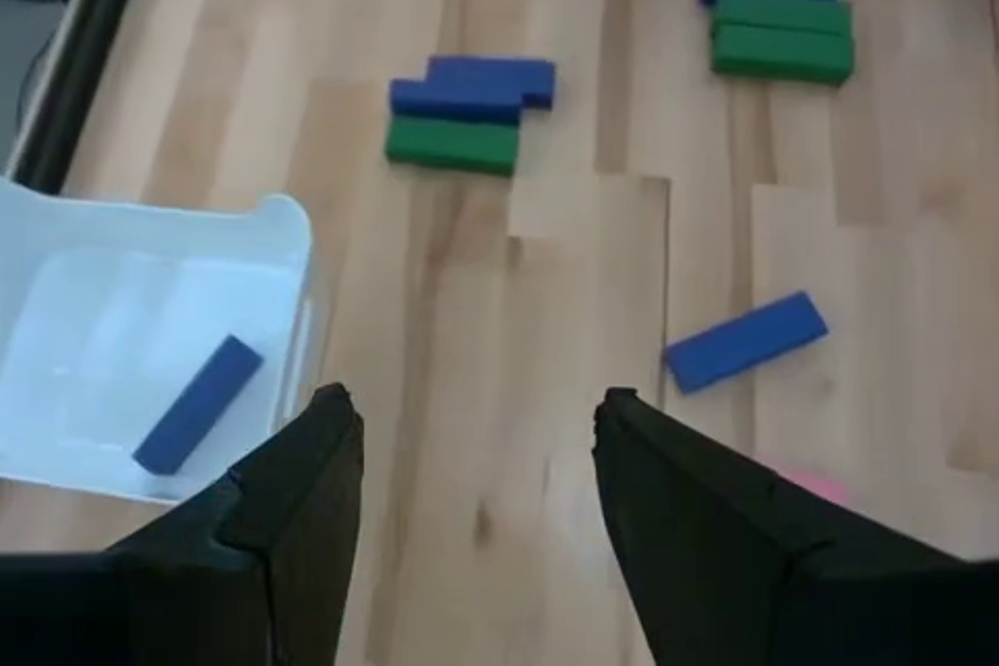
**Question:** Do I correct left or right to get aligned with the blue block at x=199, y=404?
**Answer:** Left.

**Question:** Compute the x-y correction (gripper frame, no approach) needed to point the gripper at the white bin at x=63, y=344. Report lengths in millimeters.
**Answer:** 208 mm to the left; 94 mm down.

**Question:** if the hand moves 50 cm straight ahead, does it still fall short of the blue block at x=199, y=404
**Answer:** No.

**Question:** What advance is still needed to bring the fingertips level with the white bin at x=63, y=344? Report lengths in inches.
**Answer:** 9.5 in.

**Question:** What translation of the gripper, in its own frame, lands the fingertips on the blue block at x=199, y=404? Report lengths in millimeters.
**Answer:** 119 mm to the left; 105 mm down; 195 mm forward.

